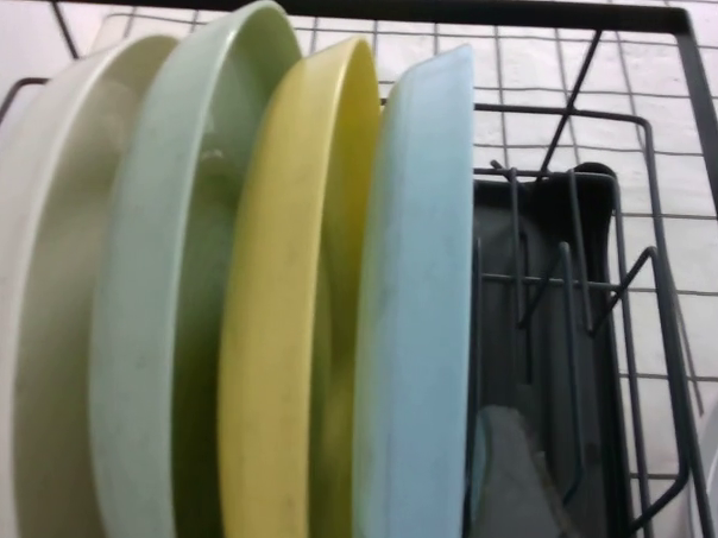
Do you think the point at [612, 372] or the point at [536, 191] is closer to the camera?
point at [612, 372]

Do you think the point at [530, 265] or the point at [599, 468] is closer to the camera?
point at [599, 468]

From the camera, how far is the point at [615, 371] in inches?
13.3

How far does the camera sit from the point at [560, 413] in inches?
13.0

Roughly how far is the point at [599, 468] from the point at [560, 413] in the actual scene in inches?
1.1

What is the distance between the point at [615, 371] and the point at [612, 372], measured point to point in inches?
0.1

